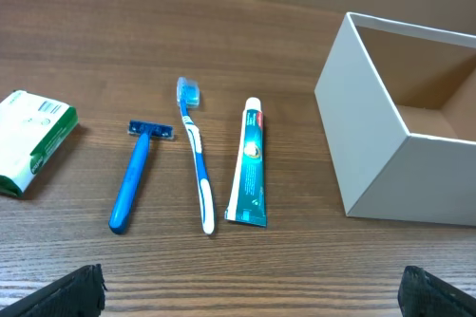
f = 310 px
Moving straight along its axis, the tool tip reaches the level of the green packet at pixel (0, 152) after 13.8 centimetres.
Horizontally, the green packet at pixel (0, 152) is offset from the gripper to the left.
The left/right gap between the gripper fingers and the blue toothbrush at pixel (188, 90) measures 7.0 centimetres left.
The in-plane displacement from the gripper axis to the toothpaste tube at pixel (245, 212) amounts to 0.6 centimetres left and 7.0 centimetres down.
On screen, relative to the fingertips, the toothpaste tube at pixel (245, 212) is higher.
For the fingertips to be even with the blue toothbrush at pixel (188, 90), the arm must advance 26.9 centimetres.
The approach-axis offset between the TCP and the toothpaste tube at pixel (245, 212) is 14.3 centimetres.
